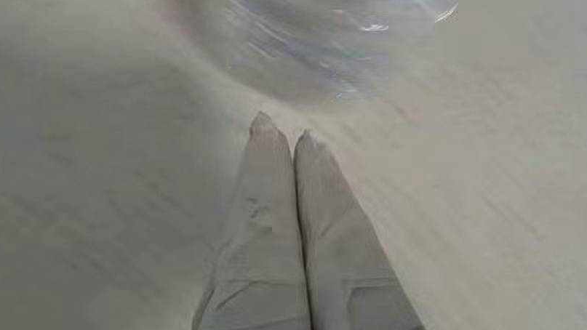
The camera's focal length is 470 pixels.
Estimate depth: the surface at [116, 86]. Measure in centimetres. Leave out the unit. Answer: 15.5
Estimate depth: the surface at [330, 115]. Measure in centimetres. Leave out the unit. Answer: 17.3
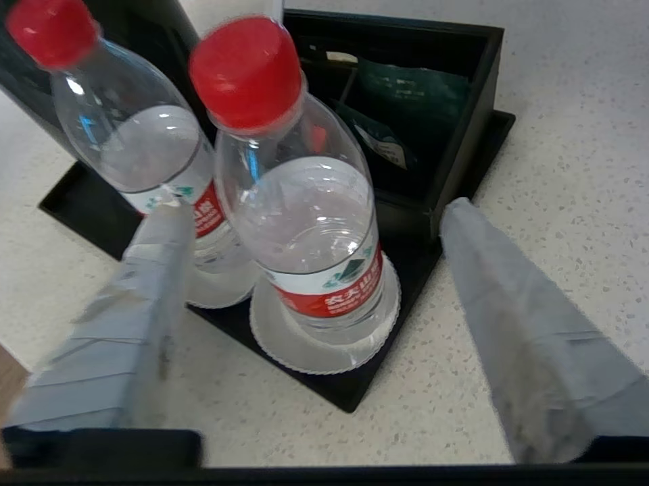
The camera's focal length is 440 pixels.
Estimate depth: the surface at [98, 185]. Measure in centimetres. Leave out the unit. Answer: 41.2
Estimate depth: the surface at [330, 414]. Measure in centimetres. Leave out the unit. Answer: 27.3
